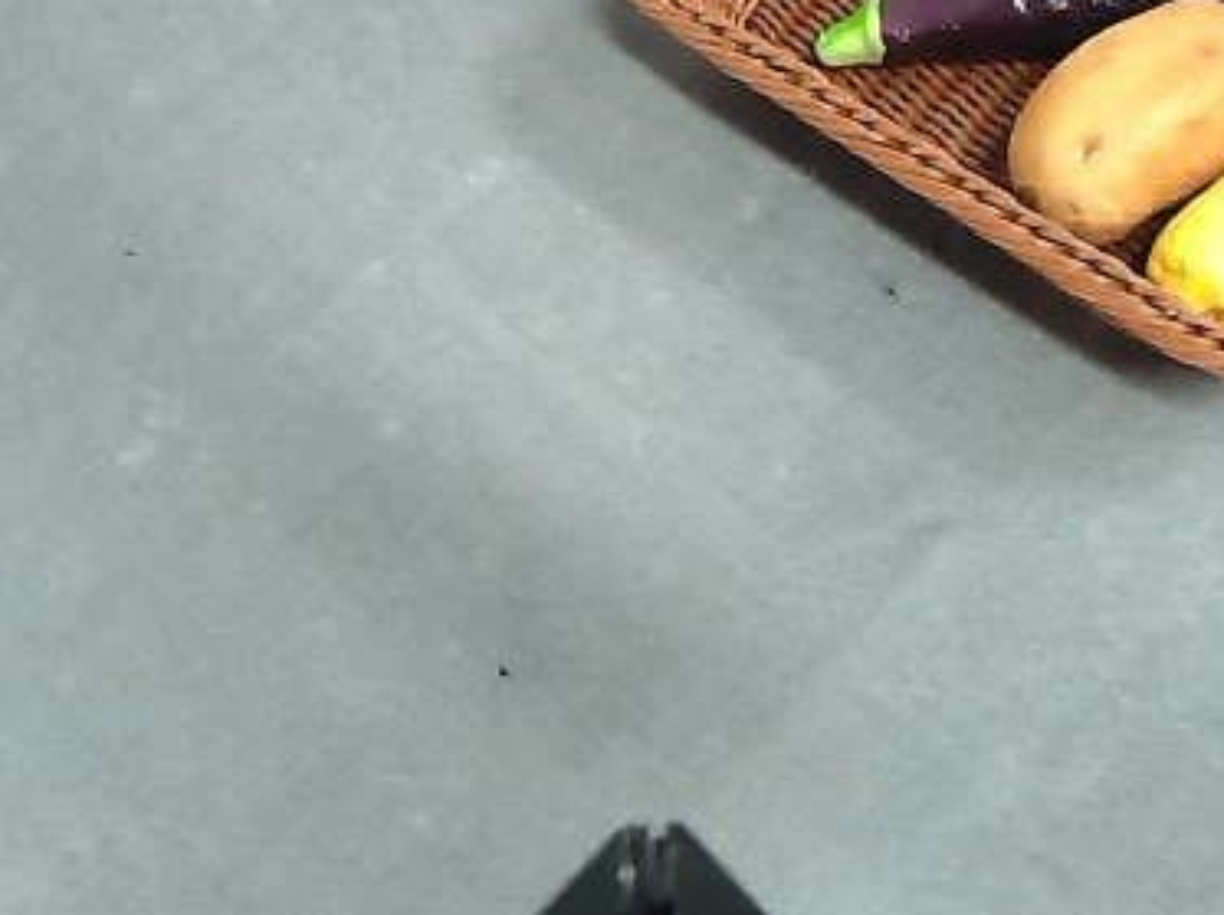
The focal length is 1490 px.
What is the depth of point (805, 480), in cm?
50.2
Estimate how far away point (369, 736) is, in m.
0.490
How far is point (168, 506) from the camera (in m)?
0.535
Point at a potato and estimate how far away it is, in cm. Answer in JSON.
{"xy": [1169, 93], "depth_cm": 47.0}
